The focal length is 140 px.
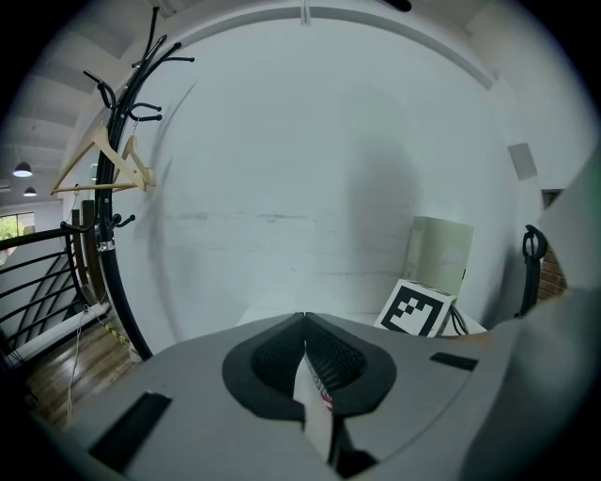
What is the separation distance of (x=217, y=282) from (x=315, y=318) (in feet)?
1.461

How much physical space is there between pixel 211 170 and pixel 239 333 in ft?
1.551

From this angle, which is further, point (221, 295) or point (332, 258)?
point (221, 295)

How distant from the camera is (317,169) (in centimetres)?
35.6

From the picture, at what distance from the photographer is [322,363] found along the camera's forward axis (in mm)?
79

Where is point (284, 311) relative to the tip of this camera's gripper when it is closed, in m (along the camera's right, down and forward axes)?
(-0.067, 0.167, 0.309)

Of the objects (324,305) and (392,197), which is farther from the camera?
(324,305)

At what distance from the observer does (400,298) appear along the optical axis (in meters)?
0.141

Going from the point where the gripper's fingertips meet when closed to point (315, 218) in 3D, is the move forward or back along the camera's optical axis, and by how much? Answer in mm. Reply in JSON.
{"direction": "forward", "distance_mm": 265}

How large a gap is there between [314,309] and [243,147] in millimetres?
532

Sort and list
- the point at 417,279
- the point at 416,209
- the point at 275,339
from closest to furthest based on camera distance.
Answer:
the point at 275,339, the point at 417,279, the point at 416,209

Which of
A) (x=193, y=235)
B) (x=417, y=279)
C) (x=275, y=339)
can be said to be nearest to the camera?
(x=275, y=339)

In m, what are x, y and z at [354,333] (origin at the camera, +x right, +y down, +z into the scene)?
(0.031, 0.055, 0.074)

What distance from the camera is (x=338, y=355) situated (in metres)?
0.067

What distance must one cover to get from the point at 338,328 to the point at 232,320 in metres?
0.507

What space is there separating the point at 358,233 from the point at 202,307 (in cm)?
60.1

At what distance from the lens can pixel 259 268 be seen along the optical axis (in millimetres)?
404

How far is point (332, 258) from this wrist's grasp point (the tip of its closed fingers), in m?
0.289

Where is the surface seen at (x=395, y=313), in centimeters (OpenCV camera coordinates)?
(10.6, 8.2, 13.5)

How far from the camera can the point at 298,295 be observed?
0.410 metres

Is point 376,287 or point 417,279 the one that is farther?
point 376,287

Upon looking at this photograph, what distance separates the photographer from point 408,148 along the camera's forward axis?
1.081 feet

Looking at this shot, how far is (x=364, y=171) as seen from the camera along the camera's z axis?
1.147 feet

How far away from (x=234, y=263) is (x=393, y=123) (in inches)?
26.01

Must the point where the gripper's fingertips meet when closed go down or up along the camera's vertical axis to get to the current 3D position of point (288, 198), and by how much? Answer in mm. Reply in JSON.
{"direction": "up", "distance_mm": 169}

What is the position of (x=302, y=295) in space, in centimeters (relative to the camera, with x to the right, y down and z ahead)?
(0.0, 16.1, 40.9)

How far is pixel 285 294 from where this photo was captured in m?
0.412
